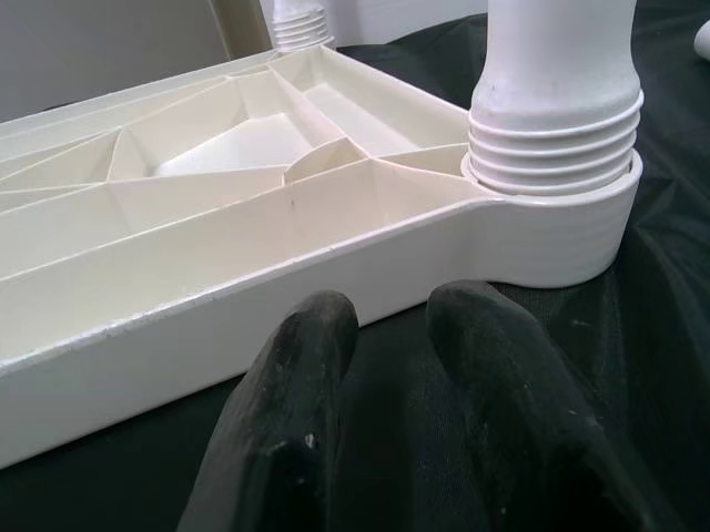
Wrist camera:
Find the depth of point (616, 315).
Roughly 5.4 inches.
Find the depth of point (605, 194).
Roughly 5.1 inches.
Find the depth of point (384, 19).
Roughly 17.0 inches.
Find the depth of point (605, 198).
Roughly 5.1 inches.
